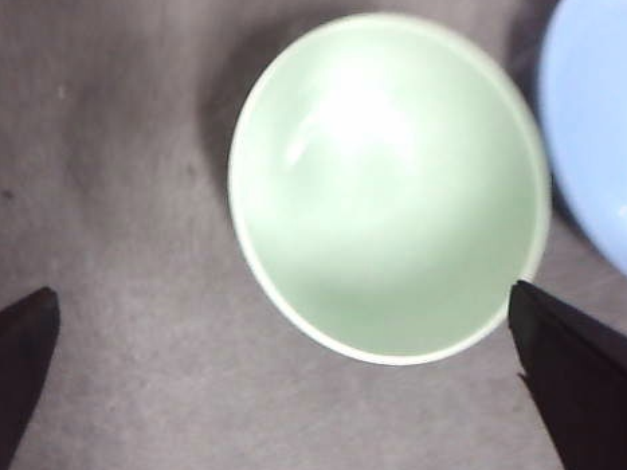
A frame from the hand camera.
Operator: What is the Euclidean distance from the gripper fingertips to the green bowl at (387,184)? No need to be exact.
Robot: Distance from the fingertips to the green bowl at (387,184): 7 inches.
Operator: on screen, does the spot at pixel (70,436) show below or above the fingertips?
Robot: The spot at pixel (70,436) appears below the fingertips in the image.
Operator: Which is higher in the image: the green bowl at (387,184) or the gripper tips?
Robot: In the image, the green bowl at (387,184) appears higher than the gripper tips.
